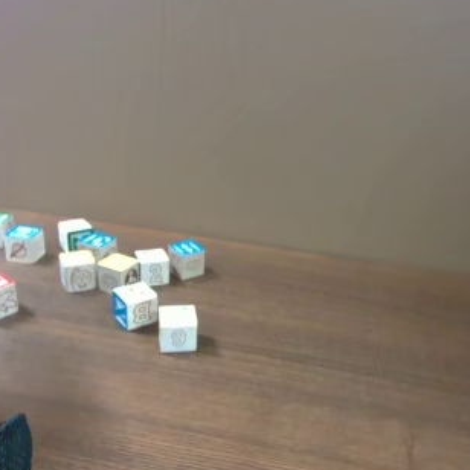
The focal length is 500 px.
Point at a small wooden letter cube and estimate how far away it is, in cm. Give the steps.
Pixel: (77, 261)
Edge pixels: (77, 251), (77, 292)
Size in pixels = 292 - 251 = 41 px
Real size ≈ 4.1 cm
Distance = focal length * real size / size in pixels = 500 * 4.1 / 41 = 50.0 cm
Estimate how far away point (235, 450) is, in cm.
32.8
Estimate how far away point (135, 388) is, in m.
0.372
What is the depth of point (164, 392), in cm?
37.2
